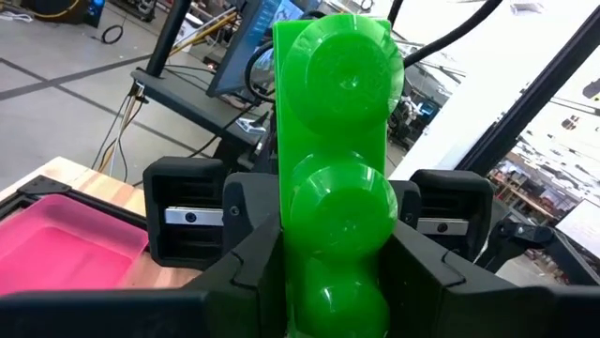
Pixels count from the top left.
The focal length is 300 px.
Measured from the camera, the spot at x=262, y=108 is 124.3 centimeters away.
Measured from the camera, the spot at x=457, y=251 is 17.5 centimeters away.
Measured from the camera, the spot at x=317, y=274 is 8.1 centimeters away.
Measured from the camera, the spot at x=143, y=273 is 57.4 centimeters away.
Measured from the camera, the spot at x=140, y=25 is 470.4 centimeters away.
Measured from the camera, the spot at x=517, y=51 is 342.0 centimeters away.
